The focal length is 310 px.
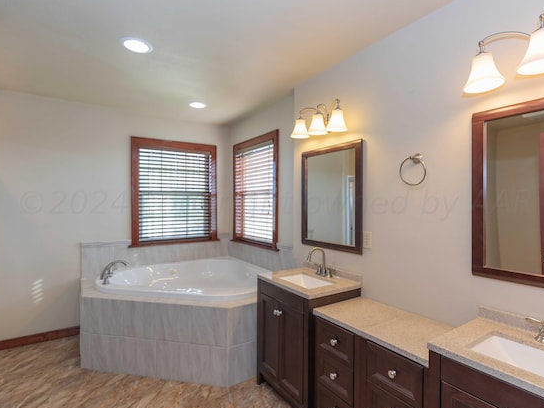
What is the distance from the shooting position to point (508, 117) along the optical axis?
1452mm

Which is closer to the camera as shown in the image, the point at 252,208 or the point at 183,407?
the point at 183,407

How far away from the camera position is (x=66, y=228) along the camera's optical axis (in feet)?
11.0

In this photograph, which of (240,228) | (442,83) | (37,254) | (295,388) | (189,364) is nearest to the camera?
(442,83)

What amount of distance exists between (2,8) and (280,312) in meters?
2.44

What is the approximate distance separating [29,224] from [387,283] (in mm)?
3444

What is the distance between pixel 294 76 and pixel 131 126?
2167 millimetres

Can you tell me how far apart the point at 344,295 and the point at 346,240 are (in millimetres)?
422

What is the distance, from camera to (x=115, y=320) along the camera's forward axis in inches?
105

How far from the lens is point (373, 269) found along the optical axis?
212cm

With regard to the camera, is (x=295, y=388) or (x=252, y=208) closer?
(x=295, y=388)

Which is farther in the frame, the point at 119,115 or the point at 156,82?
the point at 119,115

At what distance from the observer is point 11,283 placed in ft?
10.2

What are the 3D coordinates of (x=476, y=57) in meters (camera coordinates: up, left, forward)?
(0.66, -0.92, 1.38)

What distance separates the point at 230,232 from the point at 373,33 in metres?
3.07

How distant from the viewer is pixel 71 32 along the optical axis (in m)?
1.95

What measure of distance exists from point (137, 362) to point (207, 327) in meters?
0.73

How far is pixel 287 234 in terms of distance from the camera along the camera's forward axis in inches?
126

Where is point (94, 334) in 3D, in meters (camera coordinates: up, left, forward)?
(-1.13, 1.53, 2.70)

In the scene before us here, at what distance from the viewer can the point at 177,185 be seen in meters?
4.05

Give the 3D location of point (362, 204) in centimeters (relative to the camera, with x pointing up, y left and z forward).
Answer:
(0, -65, 221)

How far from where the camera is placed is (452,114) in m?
1.67

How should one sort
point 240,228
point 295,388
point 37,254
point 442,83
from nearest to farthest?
point 442,83 < point 295,388 < point 37,254 < point 240,228
